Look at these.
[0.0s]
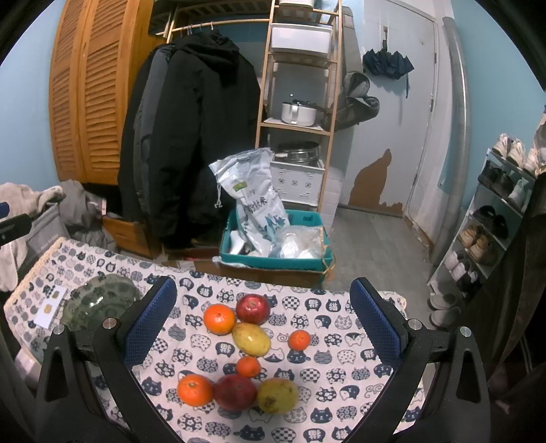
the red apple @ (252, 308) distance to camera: 39cm
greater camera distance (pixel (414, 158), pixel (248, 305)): pixel (414, 158)
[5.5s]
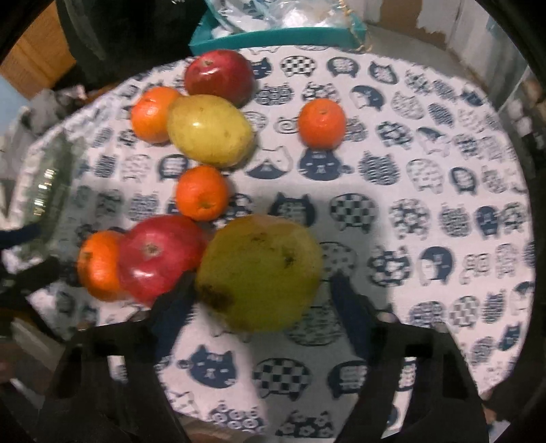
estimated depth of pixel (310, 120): 15cm
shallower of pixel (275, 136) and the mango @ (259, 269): the mango @ (259, 269)
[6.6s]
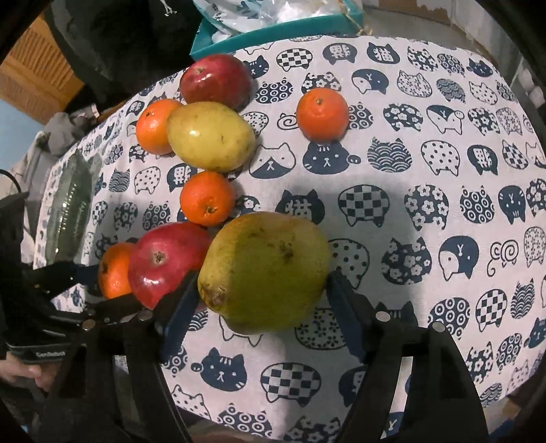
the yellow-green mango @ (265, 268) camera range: 9cm
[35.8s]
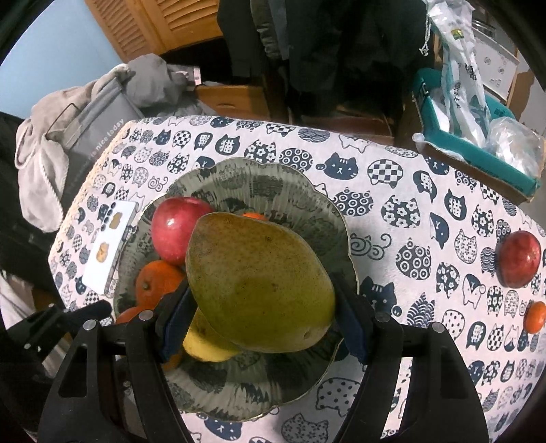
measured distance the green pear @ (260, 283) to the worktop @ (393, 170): 19cm
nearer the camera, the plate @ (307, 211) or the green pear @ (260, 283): the green pear
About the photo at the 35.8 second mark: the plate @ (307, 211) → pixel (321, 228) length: 2cm
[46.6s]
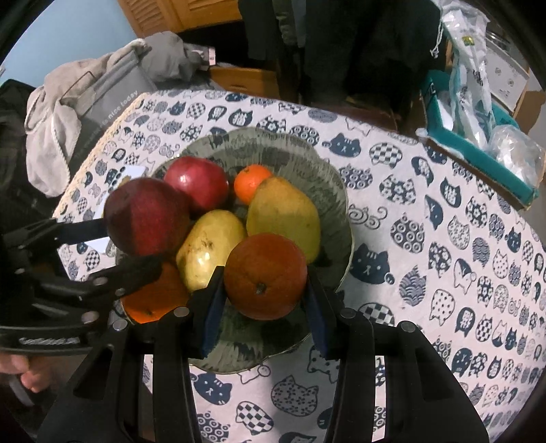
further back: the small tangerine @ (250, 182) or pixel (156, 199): the small tangerine @ (250, 182)
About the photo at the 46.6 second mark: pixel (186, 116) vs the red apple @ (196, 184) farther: pixel (186, 116)
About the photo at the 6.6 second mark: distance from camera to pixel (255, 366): 12cm
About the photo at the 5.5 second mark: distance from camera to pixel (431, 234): 14cm
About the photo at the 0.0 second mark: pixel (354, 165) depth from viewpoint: 153cm
